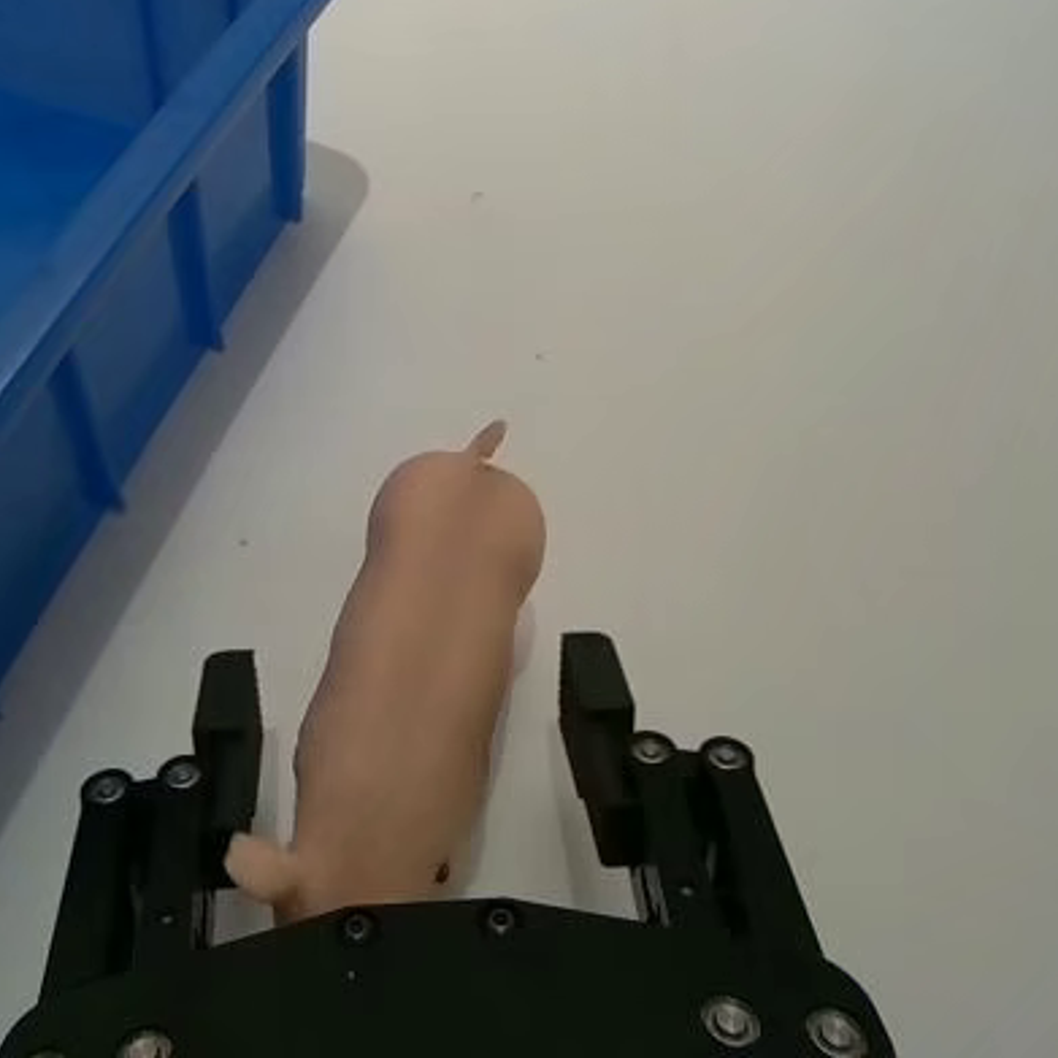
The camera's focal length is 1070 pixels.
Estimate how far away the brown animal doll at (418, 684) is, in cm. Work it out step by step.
True span ~ 2.8 cm
Endpoints: (330, 647), (495, 716)
Apparent span = sqrt((495 - 330)**2 + (716 - 647)**2) = 179 px
Depth = focal length * true span / apparent span = 1070 * 2.8 / 179 = 16.7 cm
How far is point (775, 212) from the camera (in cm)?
30.2
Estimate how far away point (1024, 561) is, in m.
0.236
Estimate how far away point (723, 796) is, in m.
0.142
